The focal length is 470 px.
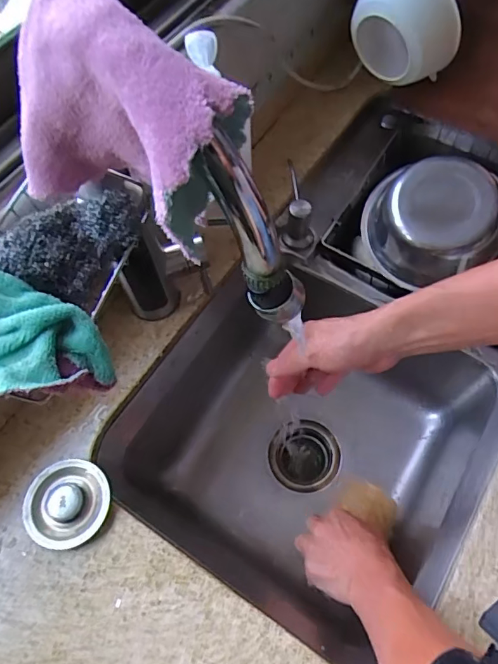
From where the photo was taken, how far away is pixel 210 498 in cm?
69.0

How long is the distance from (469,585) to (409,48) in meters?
0.62

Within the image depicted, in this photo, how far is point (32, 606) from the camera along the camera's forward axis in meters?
0.45

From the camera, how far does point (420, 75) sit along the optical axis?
62.4 cm

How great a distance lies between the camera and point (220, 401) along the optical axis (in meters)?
0.74

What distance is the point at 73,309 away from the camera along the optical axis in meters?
0.33

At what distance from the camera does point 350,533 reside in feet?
1.61

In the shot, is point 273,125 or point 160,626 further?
point 273,125

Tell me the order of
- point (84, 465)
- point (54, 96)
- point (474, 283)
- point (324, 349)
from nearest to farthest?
point (54, 96), point (474, 283), point (324, 349), point (84, 465)

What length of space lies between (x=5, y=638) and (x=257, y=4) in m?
0.75

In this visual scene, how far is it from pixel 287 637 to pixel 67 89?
46.1 cm

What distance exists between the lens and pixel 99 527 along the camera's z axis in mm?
473

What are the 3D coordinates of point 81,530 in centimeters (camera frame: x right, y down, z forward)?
(-16.3, 19.4, 46.8)

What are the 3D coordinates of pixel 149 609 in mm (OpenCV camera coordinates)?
(-93, 260, 446)

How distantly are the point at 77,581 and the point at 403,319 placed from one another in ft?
1.28

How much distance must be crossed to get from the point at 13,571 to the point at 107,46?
1.528 feet

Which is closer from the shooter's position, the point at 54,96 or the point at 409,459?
the point at 54,96

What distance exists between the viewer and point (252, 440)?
0.73 meters

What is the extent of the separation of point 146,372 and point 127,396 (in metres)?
0.04

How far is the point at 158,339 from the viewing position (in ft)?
1.87

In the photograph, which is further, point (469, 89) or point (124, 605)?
point (469, 89)

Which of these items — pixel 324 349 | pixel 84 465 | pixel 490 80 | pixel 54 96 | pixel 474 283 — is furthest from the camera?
pixel 490 80

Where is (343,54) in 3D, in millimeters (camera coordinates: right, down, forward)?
(153, -447, 763)
